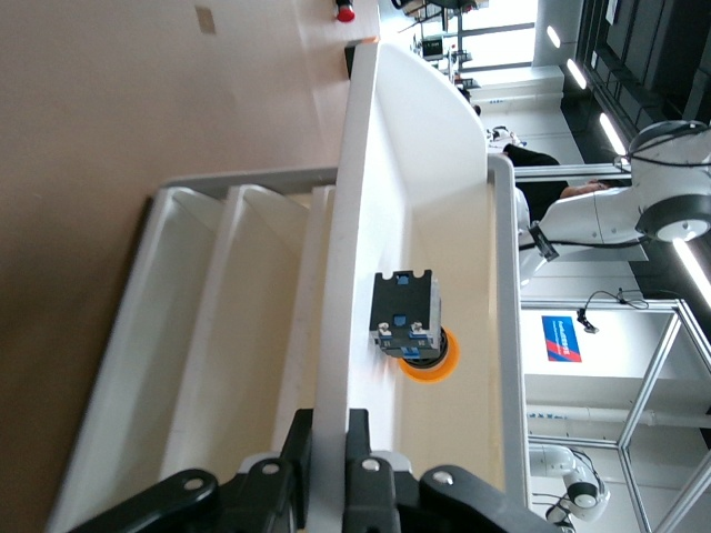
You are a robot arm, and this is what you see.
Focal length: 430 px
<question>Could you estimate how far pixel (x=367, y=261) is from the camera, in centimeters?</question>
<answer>About 22.3 cm.</answer>
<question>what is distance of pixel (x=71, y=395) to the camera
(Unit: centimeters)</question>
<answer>I'd estimate 28.4 cm.</answer>
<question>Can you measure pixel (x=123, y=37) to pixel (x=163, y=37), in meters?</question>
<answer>roughly 0.051 m</answer>
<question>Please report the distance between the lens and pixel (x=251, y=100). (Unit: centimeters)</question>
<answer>About 52.9 cm from the camera.</answer>
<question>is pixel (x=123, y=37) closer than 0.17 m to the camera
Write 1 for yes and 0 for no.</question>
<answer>0</answer>
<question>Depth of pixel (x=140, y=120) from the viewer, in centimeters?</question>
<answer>Approximately 34.7 cm.</answer>
